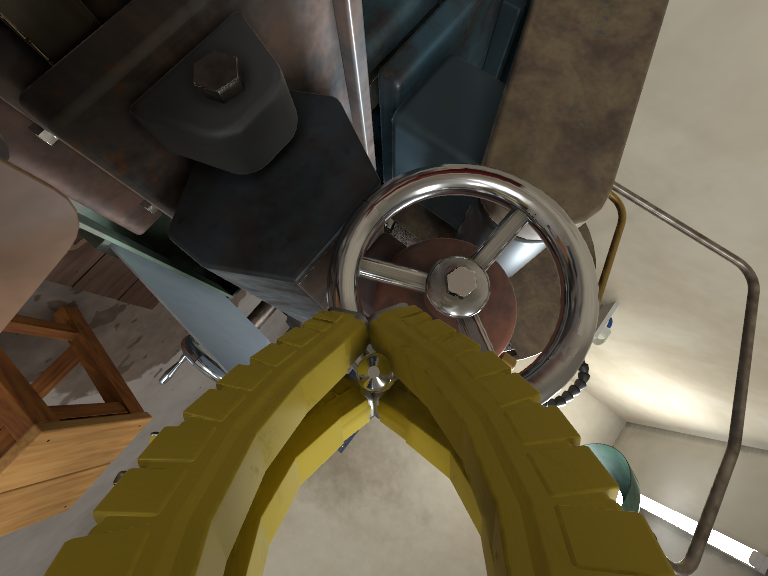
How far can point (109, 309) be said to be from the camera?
122.7 cm

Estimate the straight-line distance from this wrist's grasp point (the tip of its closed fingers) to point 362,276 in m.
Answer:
0.060

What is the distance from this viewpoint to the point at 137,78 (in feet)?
0.543

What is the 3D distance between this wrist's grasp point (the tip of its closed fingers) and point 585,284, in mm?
116

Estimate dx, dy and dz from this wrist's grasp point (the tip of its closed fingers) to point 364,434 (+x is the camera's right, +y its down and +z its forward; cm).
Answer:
(-17.1, 129.3, 299.7)

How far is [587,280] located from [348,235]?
12.5 centimetres

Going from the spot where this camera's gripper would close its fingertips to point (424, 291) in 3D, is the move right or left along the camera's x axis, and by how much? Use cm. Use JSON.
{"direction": "right", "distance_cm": 2.8}

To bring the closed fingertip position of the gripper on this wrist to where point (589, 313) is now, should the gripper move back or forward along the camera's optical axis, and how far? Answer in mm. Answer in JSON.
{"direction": "forward", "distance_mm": 29}

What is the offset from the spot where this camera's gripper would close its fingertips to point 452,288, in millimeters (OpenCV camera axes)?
(41, -28, 37)

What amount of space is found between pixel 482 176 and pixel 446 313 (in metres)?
0.078

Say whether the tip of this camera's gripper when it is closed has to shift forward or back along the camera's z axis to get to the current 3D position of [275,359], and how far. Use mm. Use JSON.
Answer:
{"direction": "back", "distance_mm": 39}

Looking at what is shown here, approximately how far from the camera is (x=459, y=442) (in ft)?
0.277

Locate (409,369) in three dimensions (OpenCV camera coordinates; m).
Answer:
(0.008, 0.025, 0.107)

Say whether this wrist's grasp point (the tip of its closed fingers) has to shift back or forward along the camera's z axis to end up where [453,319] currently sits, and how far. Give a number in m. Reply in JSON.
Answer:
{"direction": "forward", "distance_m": 0.049}

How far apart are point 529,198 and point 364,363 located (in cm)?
13.4

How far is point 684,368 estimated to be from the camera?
5.986ft

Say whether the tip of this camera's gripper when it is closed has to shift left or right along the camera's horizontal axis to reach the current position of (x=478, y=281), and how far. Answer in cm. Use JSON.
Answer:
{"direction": "right", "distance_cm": 5.6}

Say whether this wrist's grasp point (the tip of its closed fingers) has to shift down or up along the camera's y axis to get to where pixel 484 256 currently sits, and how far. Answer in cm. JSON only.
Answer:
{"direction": "up", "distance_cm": 4.6}

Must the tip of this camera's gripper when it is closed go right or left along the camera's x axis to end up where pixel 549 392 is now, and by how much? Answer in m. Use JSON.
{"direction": "right", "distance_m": 0.084}

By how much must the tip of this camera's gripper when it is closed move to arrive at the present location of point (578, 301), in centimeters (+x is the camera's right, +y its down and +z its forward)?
(10.3, -2.2, 3.1)
